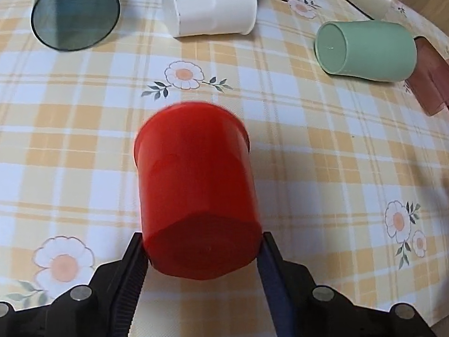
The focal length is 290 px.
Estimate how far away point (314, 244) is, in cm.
18.8
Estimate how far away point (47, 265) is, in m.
0.146
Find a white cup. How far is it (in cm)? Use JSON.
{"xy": [212, 3], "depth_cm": 20.2}
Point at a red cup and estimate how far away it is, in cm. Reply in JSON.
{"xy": [198, 203], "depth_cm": 10.4}
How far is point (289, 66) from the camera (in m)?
0.255
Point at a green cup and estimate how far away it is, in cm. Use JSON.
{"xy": [376, 50], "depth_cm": 22.9}
